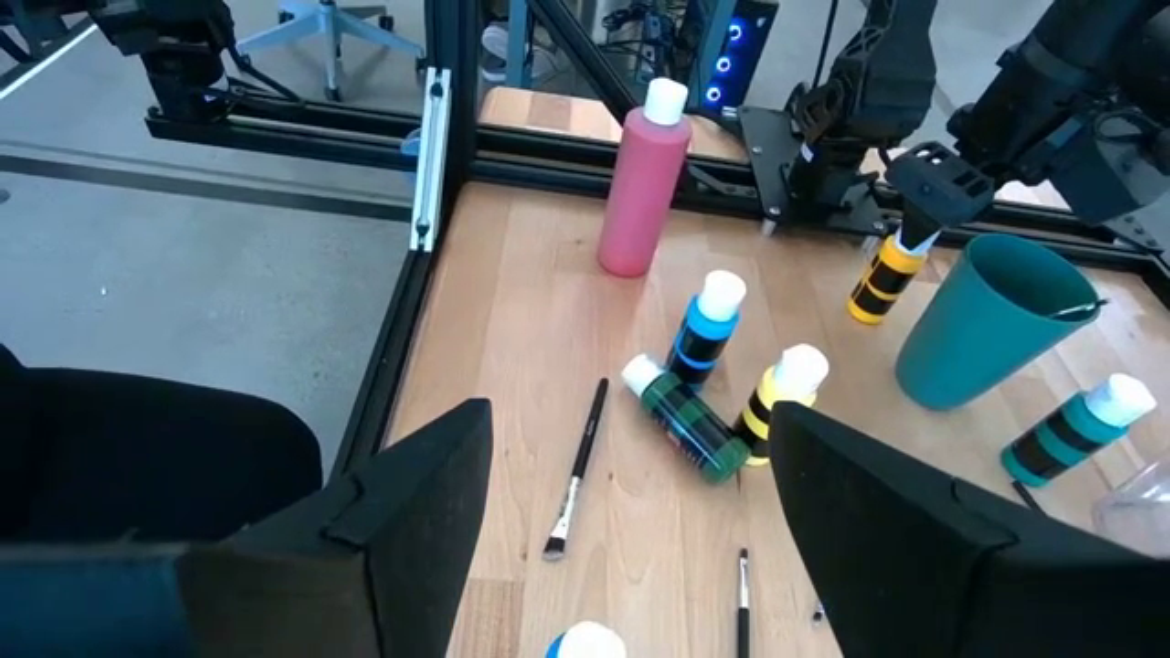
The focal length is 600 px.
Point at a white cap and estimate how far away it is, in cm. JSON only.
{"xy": [1119, 401], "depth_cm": 36.6}
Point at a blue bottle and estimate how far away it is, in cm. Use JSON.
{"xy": [713, 311], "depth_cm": 38.3}
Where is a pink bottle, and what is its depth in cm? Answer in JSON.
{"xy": [655, 130], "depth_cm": 41.8}
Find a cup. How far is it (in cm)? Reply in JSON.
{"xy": [984, 329], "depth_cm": 39.2}
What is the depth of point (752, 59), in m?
2.128
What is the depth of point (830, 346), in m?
0.495
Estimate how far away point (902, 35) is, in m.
0.473
